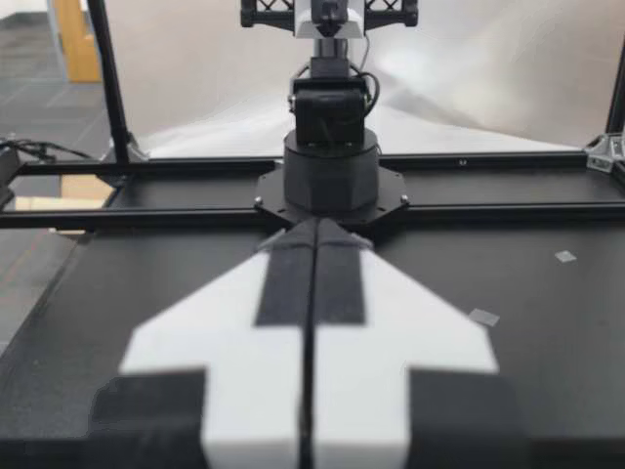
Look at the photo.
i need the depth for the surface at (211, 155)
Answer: 100.2 cm.
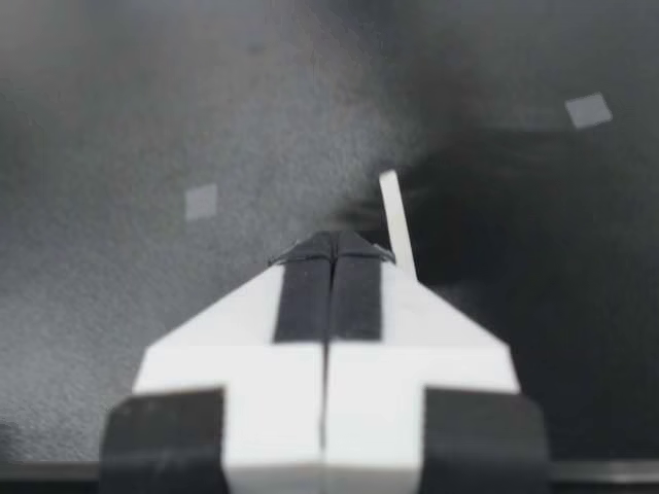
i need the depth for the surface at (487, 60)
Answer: 38.4 cm.
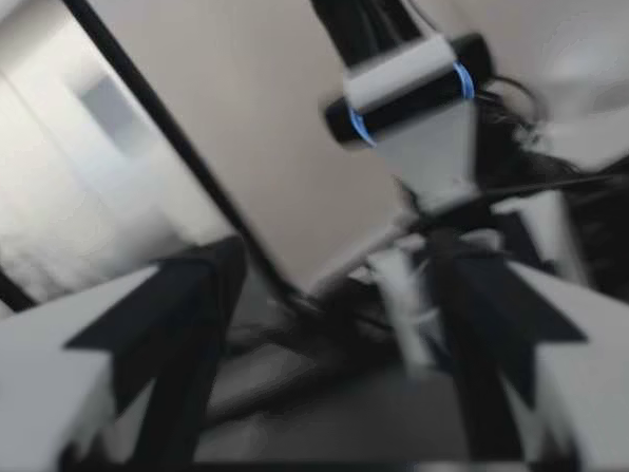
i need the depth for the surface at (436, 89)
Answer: 32.4 cm.
